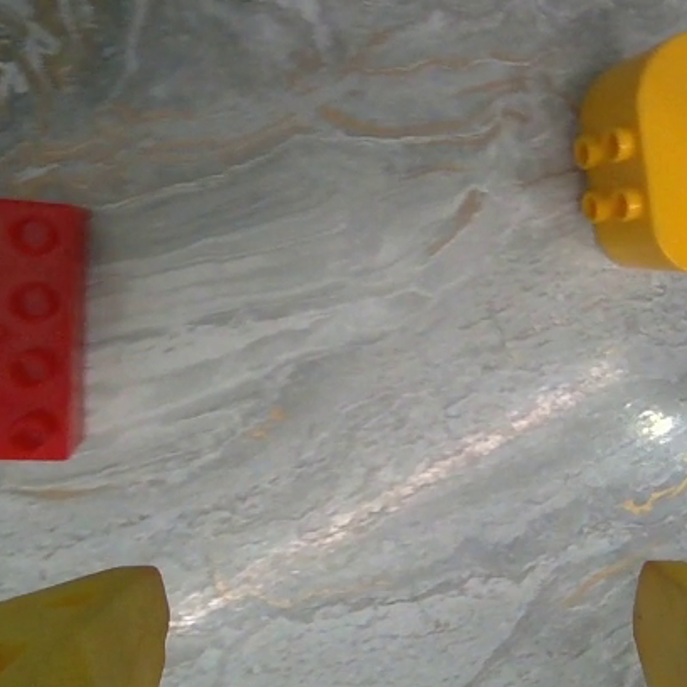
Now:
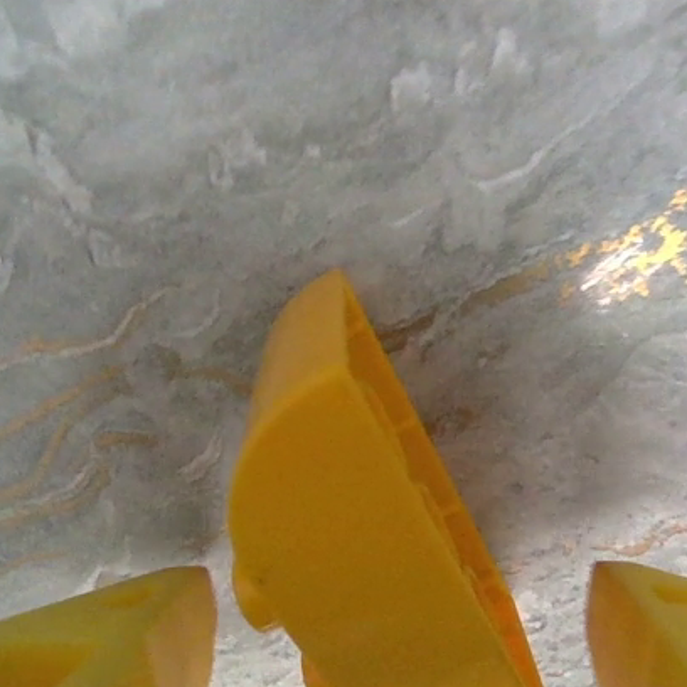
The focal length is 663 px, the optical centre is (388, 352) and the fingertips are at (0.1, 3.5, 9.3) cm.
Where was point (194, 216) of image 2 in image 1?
[580, 21]
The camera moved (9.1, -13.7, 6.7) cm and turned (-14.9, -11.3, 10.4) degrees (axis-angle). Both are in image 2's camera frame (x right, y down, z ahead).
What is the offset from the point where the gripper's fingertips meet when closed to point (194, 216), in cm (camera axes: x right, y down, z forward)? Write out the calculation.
Match in image 1: (580, 21)
Lens distortion: small
Corrected for the turn = (580, 21) rotated by (14.9, 11.3, -10.4) degrees = (688, -331)
Parallax in y = -331 - 216 = -547 px
Pixels from centre = -331 - 352 = -683 px
Depth = (focal length * move down - pixels from centre * move ahead) / parallax = (663 * (-13.7) - (-683) * 6.7) / (-547) = (-9083.1 - (-4576.1)) / (-547) = -4507 / (-547) = 8.2 cm
Right of the camera = (x - centre x) * depth / focal length = (194 - 388) * 8.2 / 663 = -2.4 cm
Down from the camera = (y - centre y) * depth / focal length = (216 - 352) * 8.2 / 663 = -1.7 cm
From the fingertips = (right, down, depth) - fingertips = (-2.4, -1.7, 8.2) - (0.1, 3.5, 9.3) = (-2.5, -5.2, -1.1) cm
If I closed now, would that point be between the fingertips? no
